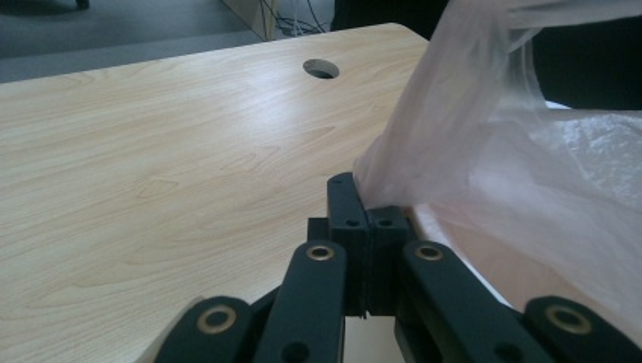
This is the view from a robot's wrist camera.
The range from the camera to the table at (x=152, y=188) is 26.3 centimeters.
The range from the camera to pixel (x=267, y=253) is 24.5 centimeters.
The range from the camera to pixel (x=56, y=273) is 20.7 centimeters.
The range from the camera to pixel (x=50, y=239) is 22.0 centimeters.
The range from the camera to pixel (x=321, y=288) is 6.1 centimeters.
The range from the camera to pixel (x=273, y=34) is 160.2 centimeters.
